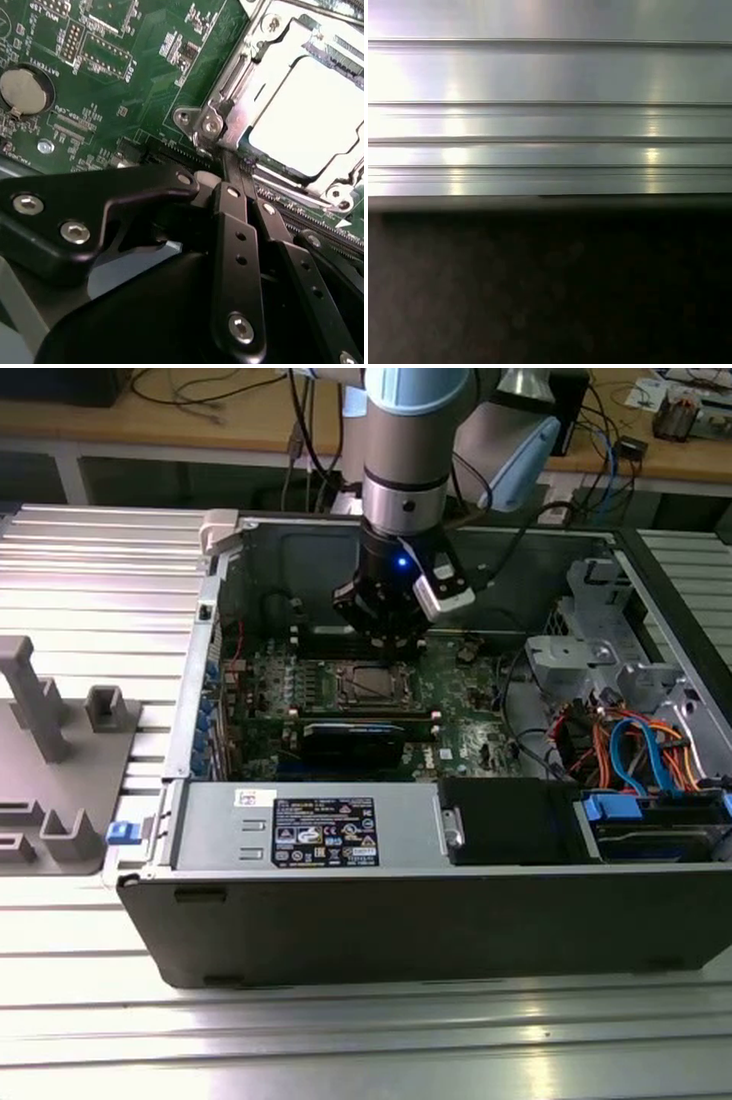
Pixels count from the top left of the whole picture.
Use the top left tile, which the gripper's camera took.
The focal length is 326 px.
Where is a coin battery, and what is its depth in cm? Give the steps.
Position in the image: (25, 89)
Opposite edges: (1, 99), (49, 79)
Span in the image = √((49 − 1)² + (99 − 79)²) = 52 px
Physical span ≈ 2.3 cm
Depth = focal length × physical span ÷ span in the image = 326 × 2.3 ÷ 52 = 14.4 cm
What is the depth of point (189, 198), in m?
0.107
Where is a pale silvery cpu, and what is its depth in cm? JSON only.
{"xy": [311, 110], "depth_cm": 13.5}
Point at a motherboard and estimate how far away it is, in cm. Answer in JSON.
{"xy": [110, 118], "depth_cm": 15.0}
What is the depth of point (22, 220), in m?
0.067
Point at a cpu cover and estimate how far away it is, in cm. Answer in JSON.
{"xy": [233, 84], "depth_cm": 13.4}
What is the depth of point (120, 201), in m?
0.086
